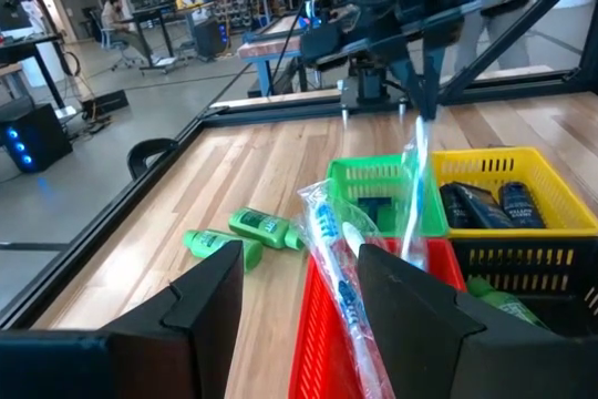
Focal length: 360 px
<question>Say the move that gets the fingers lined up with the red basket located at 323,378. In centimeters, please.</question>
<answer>2.7 centimetres right; 14.8 centimetres down</answer>
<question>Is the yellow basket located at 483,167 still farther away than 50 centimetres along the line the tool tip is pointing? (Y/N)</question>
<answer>N</answer>
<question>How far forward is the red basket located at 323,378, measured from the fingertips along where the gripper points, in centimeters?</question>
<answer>9.9 centimetres</answer>
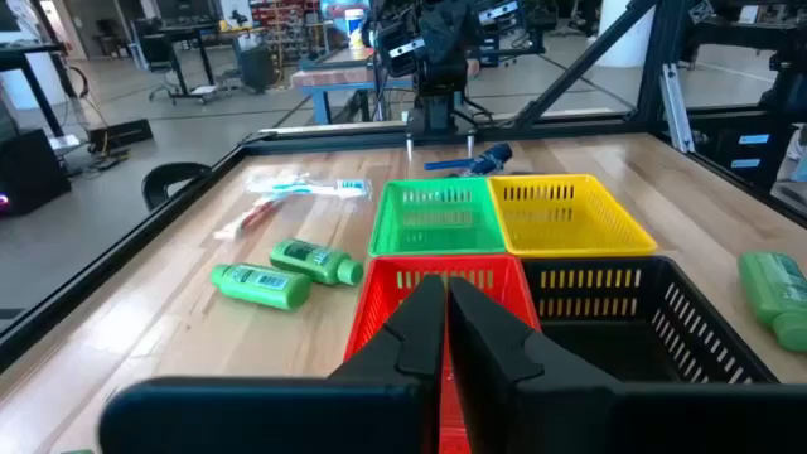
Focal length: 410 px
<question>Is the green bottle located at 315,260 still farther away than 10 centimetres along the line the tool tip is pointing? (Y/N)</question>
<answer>Y</answer>
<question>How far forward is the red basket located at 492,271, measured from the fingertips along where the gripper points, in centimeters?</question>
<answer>18.6 centimetres</answer>
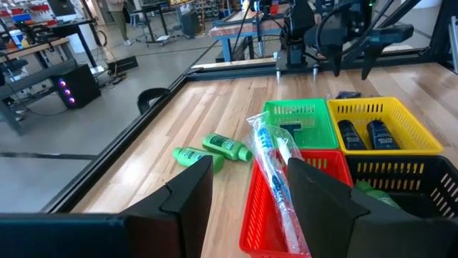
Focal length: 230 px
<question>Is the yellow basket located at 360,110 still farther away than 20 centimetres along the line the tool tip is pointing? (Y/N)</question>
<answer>Y</answer>
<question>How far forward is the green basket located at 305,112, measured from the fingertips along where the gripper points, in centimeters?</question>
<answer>33.7 centimetres</answer>
